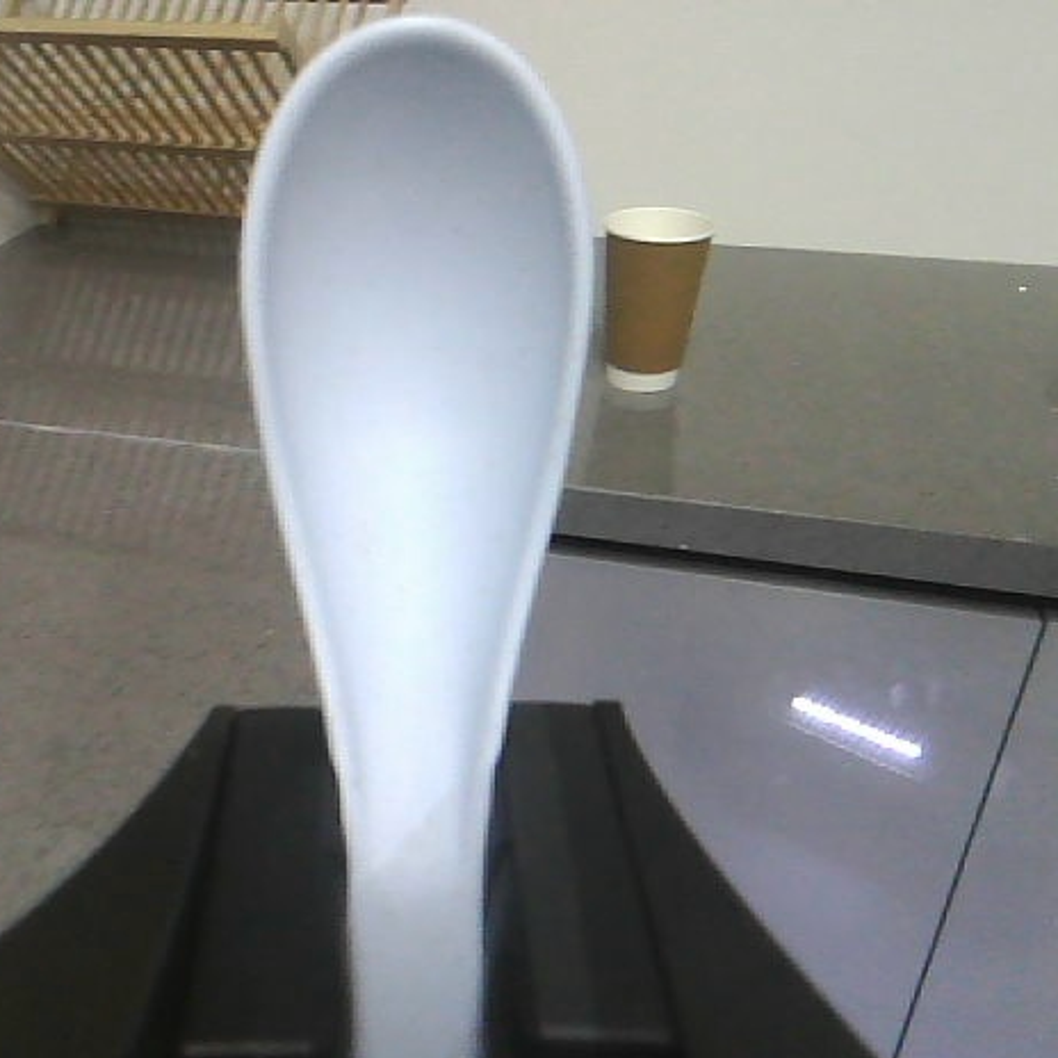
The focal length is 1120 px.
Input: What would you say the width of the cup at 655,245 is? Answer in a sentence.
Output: A gripper closing on the cup at 655,245 needs an opening of about 2.7 inches.
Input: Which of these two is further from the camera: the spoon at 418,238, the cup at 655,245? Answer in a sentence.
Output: Between the spoon at 418,238 and the cup at 655,245, the more distant from the lens is the cup.
